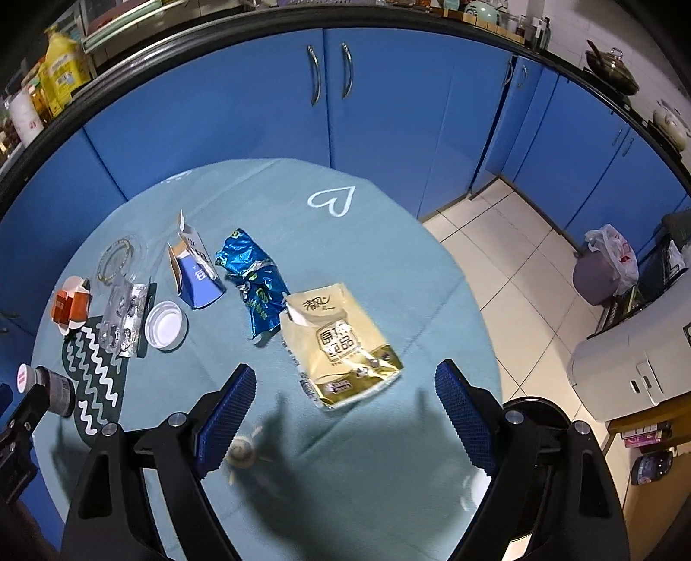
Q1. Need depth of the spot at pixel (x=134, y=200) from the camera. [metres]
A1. It's about 0.264 m away.

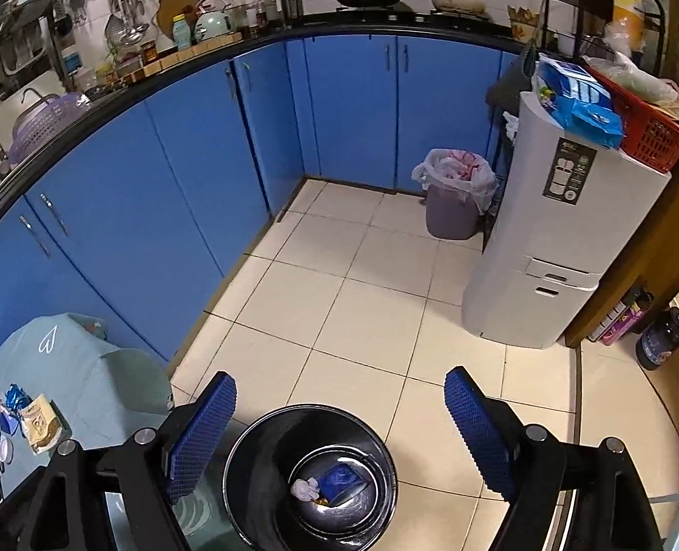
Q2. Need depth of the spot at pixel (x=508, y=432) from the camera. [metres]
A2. It's about 0.068 m away.

